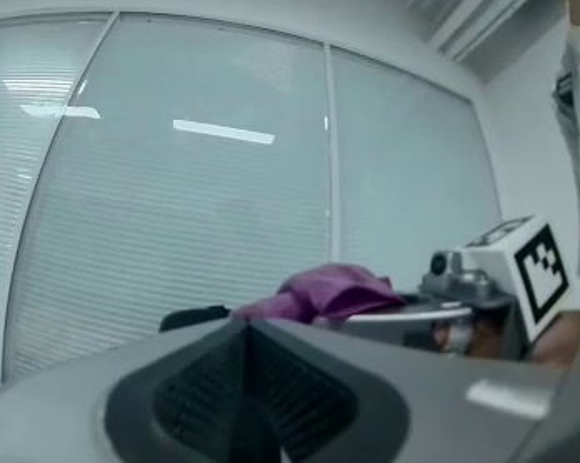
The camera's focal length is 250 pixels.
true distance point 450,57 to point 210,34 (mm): 1715
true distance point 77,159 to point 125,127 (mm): 224
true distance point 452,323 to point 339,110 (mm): 1134
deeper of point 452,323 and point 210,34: point 210,34
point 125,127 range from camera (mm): 762
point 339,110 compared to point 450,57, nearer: point 339,110
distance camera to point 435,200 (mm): 1189
